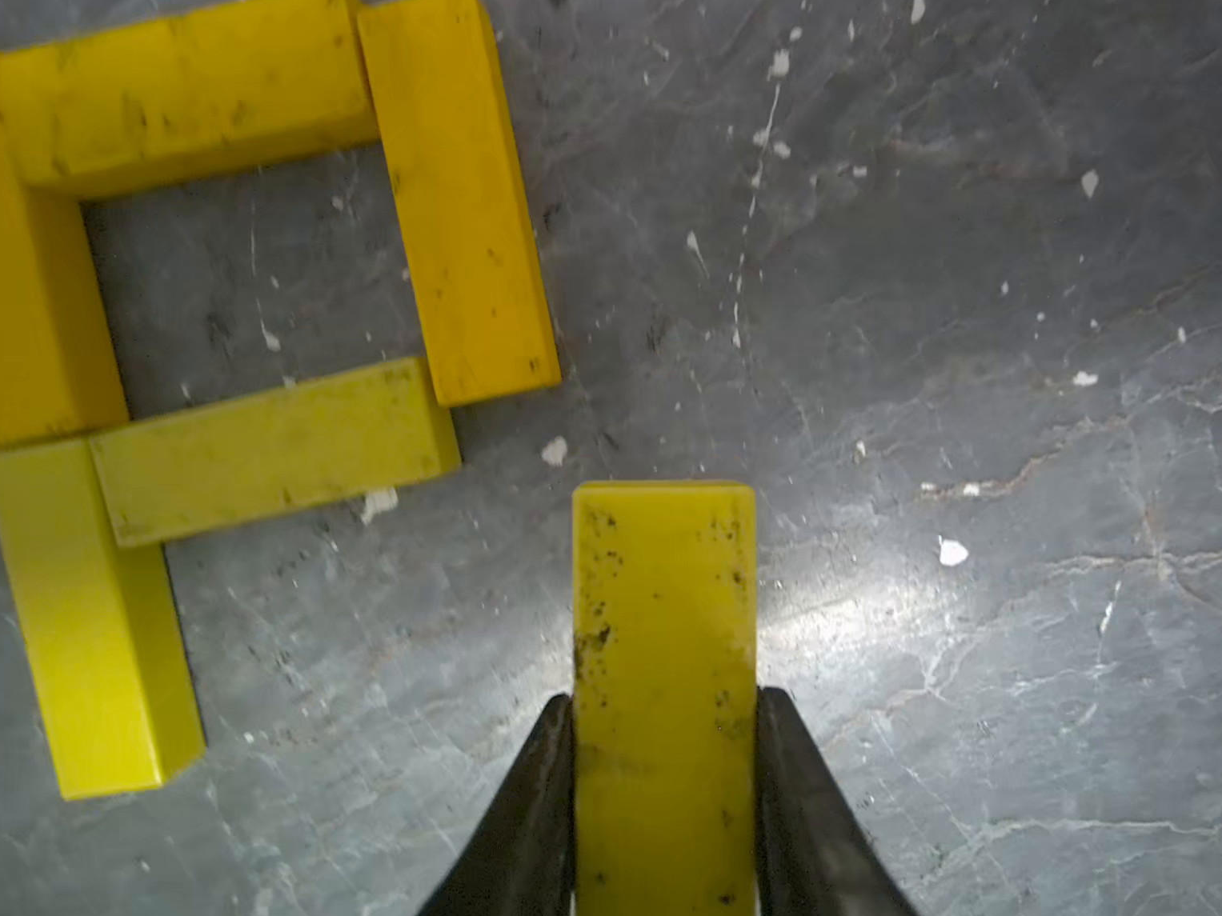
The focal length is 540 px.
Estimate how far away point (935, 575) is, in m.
0.148
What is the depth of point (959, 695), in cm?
15.0
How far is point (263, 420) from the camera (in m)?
0.136
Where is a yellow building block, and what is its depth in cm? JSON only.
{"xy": [662, 537], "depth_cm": 8.1}
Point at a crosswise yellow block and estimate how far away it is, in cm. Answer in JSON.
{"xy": [230, 86], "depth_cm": 13.0}
